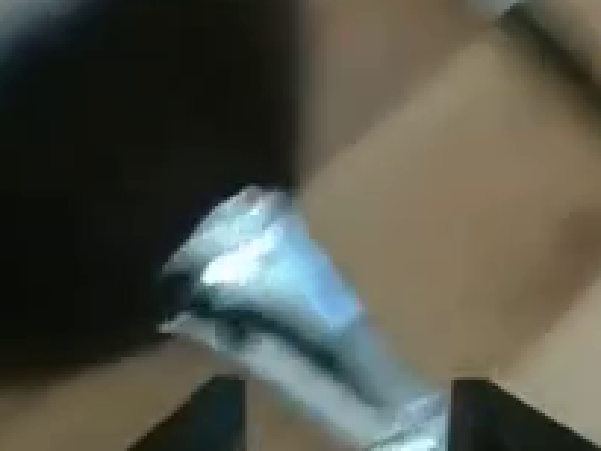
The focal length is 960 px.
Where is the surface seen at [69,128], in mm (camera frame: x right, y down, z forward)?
(-30, -12, 121)

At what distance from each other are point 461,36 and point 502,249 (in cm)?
3.4

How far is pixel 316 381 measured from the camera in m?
0.14

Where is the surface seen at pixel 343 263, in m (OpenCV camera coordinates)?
(0.006, 0.006, 0.140)

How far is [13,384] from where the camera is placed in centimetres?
11.7

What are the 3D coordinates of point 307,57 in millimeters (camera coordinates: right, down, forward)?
(1, -24, 138)

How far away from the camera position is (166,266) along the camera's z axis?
0.414 ft

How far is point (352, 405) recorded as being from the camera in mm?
138

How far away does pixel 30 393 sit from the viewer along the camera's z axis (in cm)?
11.8

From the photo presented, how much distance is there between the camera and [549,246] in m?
0.16

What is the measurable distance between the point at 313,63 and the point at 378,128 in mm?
14

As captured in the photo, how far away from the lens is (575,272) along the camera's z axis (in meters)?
0.16

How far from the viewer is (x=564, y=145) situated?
0.522 feet

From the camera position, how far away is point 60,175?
121 mm

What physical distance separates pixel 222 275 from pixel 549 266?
5.8 cm
